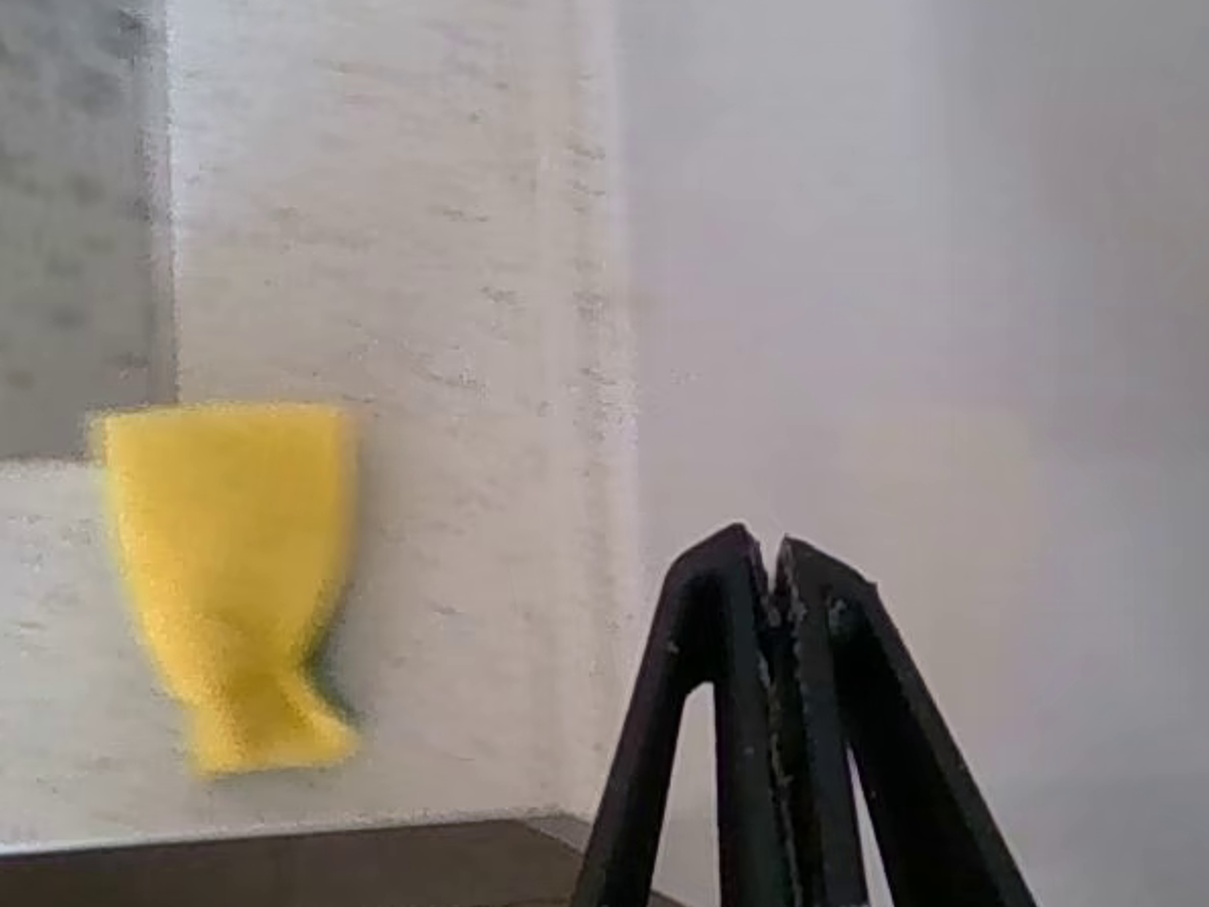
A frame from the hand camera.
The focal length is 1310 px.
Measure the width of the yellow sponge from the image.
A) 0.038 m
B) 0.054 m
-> B
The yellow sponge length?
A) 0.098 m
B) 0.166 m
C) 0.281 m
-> A
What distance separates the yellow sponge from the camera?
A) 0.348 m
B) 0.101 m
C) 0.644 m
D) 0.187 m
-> A
